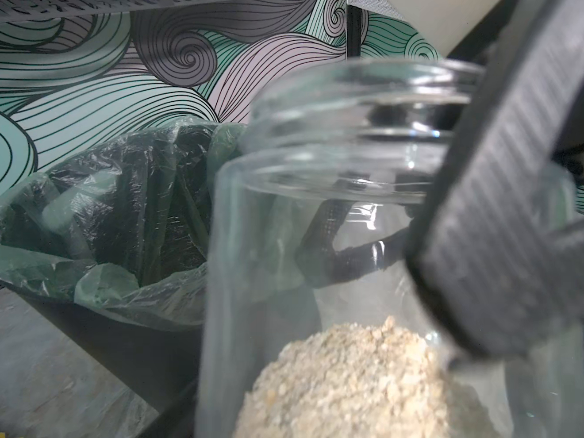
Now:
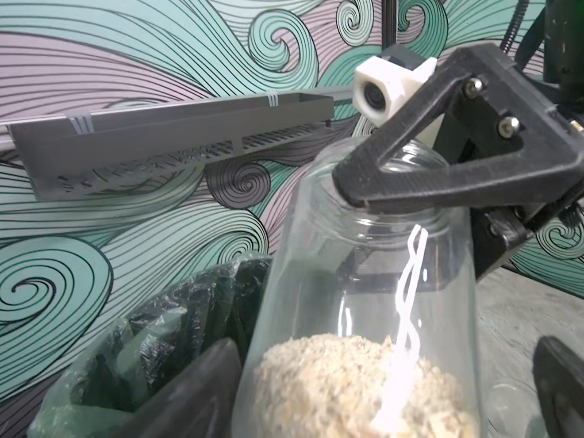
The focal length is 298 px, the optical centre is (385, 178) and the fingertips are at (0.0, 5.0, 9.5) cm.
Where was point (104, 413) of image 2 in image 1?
[30, 254]
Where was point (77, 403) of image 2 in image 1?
out of view
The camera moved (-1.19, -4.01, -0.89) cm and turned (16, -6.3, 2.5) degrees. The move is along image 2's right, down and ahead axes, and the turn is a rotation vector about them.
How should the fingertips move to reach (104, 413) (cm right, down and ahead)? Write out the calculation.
Same point in image 1: (30, 254)
Lens distortion: small, but non-square pixels can throw off triangulation
Depth by eye ≈ 20.0 cm
Right of the camera ≈ -19.0 cm
Down from the camera ≈ 14.8 cm
From the fingertips = (right, down, depth) − fingertips = (-19.0, 14.8, 20.0) − (0.0, 5.0, 9.5) = (-19.0, 9.8, 10.5) cm
Between the fingers? no
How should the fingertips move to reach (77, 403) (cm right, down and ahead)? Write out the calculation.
Same point in image 1: out of view, so can't triangulate
Depth by eye ≈ 20.2 cm
Right of the camera ≈ -21.0 cm
Down from the camera ≈ 14.4 cm
From the fingertips = (right, down, depth) − fingertips = (-21.0, 14.4, 20.2) − (0.0, 5.0, 9.5) = (-21.0, 9.4, 10.7) cm
Between the fingers? no
